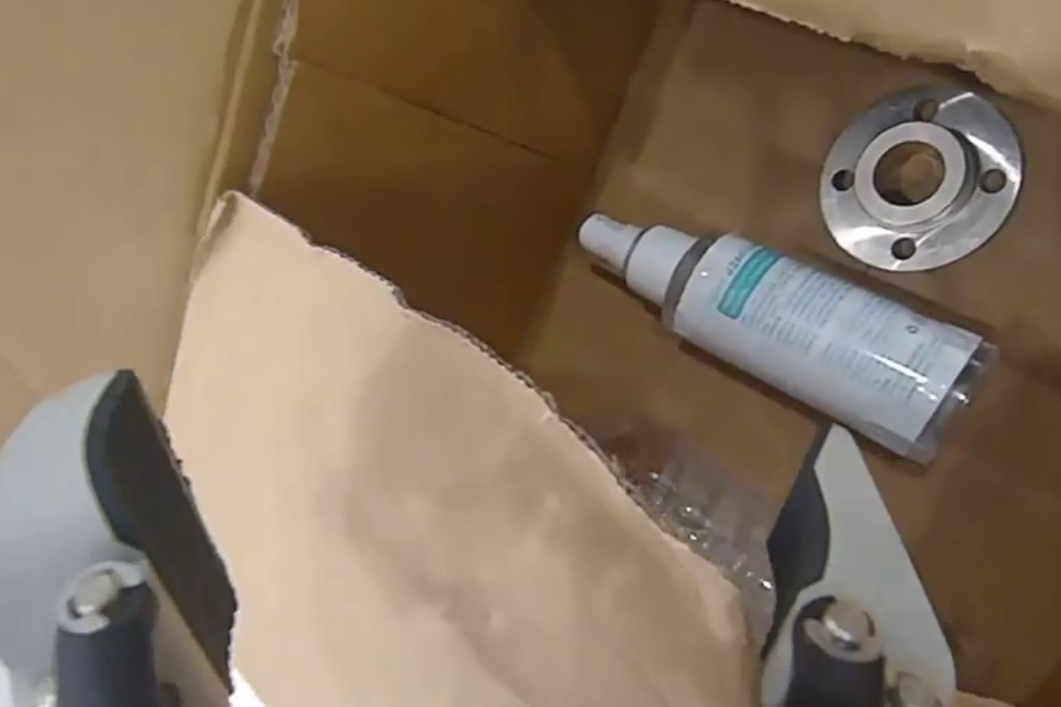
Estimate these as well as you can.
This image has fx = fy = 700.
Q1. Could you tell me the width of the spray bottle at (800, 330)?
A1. 3.9 centimeters.

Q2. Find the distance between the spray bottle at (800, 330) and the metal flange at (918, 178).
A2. 5.7 centimeters.

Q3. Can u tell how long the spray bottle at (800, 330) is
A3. 13.8 centimeters.

